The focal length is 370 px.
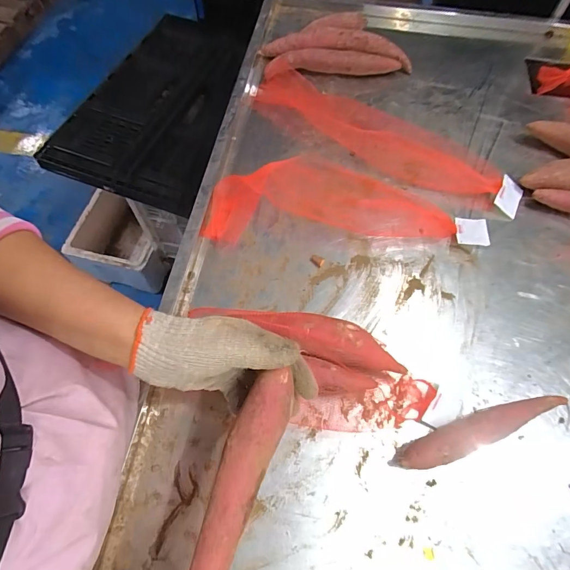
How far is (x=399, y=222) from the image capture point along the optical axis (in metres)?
0.51

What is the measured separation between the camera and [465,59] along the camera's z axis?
66.9 centimetres

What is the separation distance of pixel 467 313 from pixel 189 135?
2.350 feet

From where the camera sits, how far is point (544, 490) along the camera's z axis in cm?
37.3

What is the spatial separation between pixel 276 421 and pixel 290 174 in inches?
14.32

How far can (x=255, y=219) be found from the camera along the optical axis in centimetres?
51.2

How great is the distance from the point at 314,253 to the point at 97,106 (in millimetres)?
752

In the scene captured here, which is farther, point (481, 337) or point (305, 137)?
point (305, 137)

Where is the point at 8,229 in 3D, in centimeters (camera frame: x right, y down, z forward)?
(-21.6, -4.4, 29.3)

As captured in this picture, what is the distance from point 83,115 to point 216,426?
2.756ft

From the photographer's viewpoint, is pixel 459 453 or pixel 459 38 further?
pixel 459 38

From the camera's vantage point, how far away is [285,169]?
53.4cm

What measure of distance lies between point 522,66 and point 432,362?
22.61 inches

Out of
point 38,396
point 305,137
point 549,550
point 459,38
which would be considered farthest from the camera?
point 459,38

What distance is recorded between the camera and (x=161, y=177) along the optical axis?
0.81 m

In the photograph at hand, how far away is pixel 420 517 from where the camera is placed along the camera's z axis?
0.36 metres

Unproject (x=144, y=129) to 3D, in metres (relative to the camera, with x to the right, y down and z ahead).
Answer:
(-0.319, -0.354, 0.853)

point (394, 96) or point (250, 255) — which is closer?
point (250, 255)

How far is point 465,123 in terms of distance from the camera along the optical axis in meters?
0.60

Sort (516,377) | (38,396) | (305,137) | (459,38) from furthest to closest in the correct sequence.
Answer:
(459,38)
(305,137)
(516,377)
(38,396)

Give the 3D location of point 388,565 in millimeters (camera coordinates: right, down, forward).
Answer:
(95, 258, 344)

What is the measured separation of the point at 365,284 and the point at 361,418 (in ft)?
0.53

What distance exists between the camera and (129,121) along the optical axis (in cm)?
87.9
